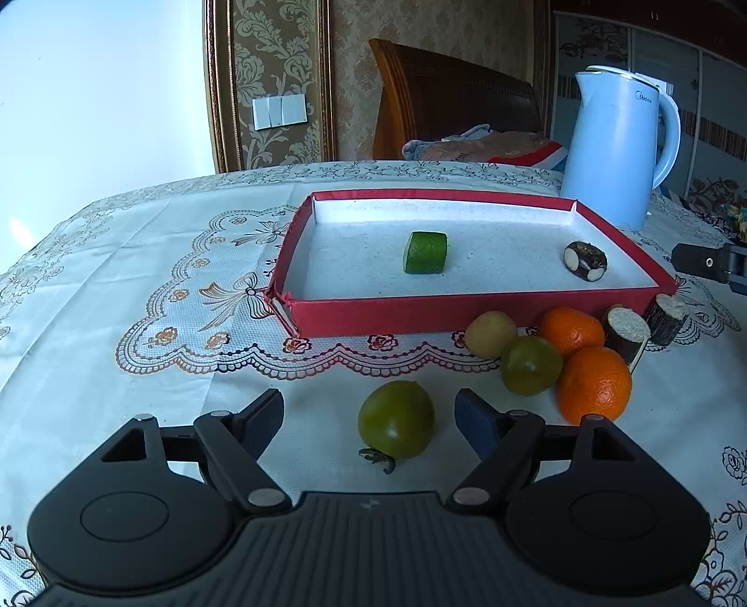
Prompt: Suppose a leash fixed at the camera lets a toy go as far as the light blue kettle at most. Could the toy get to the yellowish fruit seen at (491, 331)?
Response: yes

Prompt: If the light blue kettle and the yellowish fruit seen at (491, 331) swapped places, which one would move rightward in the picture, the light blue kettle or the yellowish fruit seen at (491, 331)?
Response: the yellowish fruit

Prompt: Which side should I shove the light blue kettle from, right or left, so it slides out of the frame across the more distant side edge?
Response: right

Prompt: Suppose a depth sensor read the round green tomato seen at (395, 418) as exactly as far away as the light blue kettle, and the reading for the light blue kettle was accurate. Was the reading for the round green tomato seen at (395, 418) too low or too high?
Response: too high

